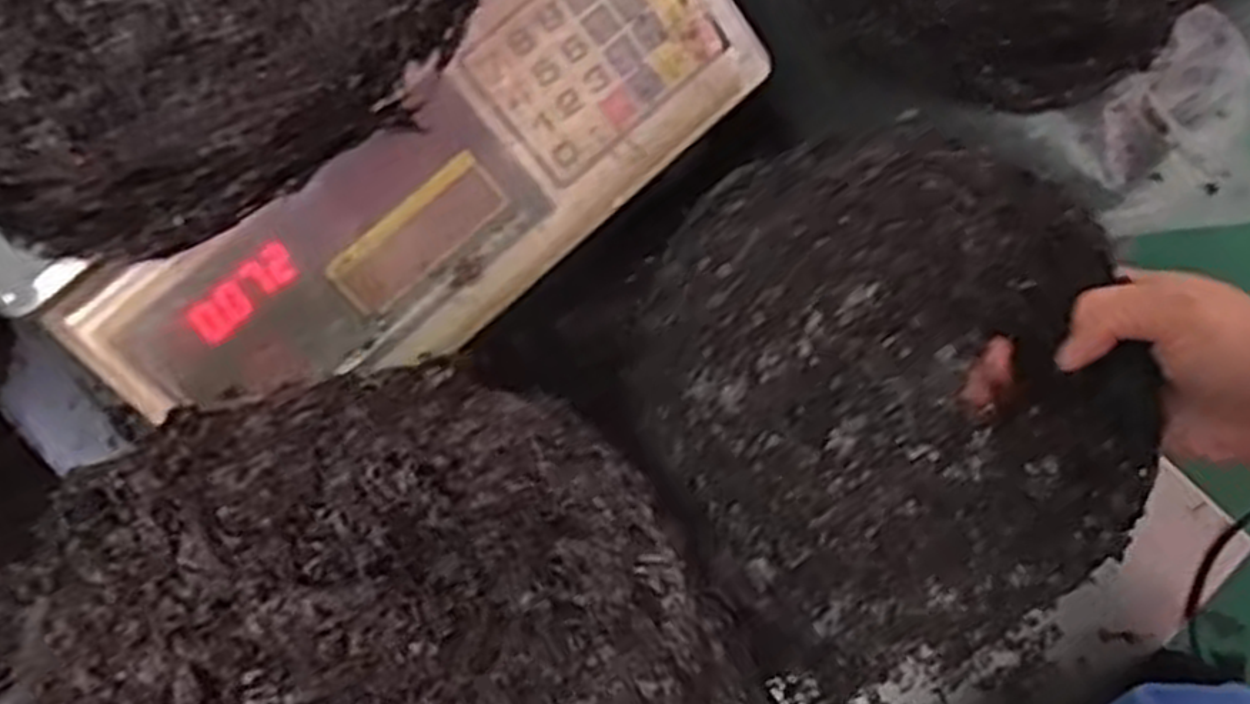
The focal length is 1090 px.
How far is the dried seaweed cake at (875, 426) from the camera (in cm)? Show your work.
Edges: (756, 163), (1016, 628)
Real span ≈ 20.9 cm
Span in the image = √((1016 - 756)² + (628 - 163)²) = 533 px
Depth = focal length · real span / span in the image = 1090 · 20.9 / 533 = 42.7 cm
